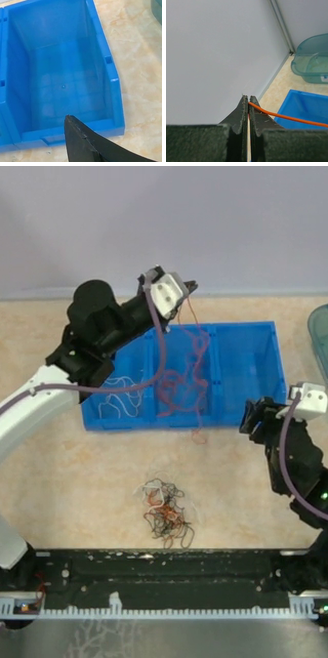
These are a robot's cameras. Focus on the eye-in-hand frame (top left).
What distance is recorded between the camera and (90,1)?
13.78 inches

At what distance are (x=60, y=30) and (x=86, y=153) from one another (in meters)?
0.368

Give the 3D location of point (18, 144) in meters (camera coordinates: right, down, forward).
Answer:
(-0.089, 0.090, 0.296)

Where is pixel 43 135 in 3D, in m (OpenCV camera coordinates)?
(-0.052, 0.075, 0.294)

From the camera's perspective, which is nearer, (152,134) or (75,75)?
(152,134)

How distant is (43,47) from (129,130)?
0.773 feet

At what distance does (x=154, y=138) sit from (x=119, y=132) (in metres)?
0.061

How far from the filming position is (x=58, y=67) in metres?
0.427

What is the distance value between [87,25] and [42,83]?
0.443ft

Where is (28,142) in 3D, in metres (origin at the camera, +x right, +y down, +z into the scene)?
(-0.074, 0.087, 0.296)

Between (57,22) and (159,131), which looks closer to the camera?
(159,131)

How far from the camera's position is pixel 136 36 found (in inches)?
17.69

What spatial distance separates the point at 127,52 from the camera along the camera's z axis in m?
0.431

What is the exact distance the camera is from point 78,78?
40.8 cm

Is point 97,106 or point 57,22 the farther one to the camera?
point 57,22

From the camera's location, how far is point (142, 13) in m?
0.482

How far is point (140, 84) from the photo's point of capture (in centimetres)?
38.8

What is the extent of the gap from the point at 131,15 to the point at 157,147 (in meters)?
0.277

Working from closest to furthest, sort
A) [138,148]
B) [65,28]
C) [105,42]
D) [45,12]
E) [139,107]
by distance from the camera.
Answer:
[105,42] < [138,148] < [139,107] < [45,12] < [65,28]

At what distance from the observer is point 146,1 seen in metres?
0.501

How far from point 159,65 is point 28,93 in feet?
0.760

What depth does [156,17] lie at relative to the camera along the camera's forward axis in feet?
1.497

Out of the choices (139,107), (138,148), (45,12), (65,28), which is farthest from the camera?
(65,28)
